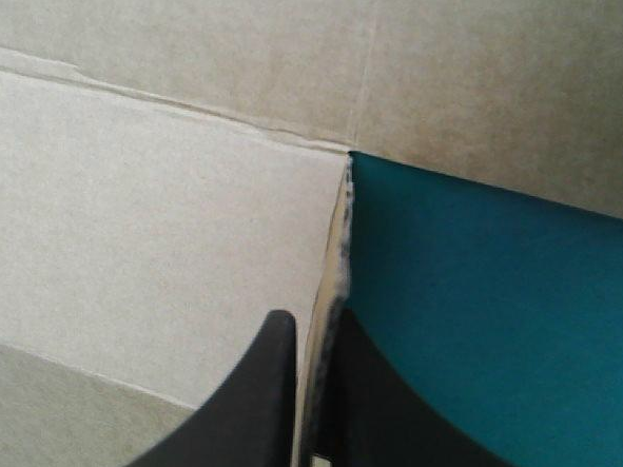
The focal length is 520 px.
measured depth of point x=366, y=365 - 9.3 cm
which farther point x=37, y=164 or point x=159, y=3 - Point x=37, y=164
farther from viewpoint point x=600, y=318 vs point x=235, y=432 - Point x=600, y=318
